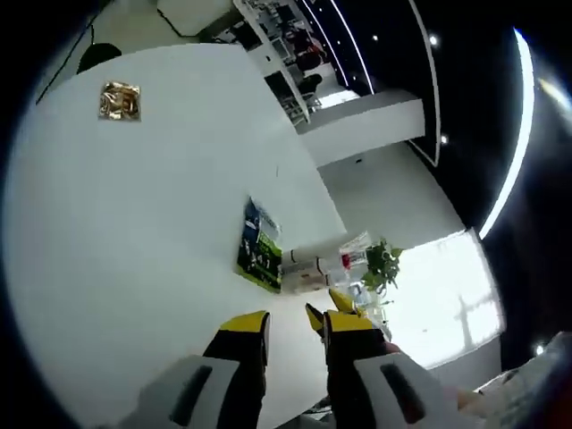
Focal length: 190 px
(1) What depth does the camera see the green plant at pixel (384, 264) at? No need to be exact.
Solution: Approximately 1.0 meters.
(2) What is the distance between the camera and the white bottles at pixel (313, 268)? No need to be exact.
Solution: Approximately 0.3 meters.
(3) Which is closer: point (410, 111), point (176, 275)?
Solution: Point (176, 275).
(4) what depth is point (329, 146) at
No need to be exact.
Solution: Approximately 2.6 meters.
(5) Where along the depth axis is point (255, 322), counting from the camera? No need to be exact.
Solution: Approximately 0.1 meters.
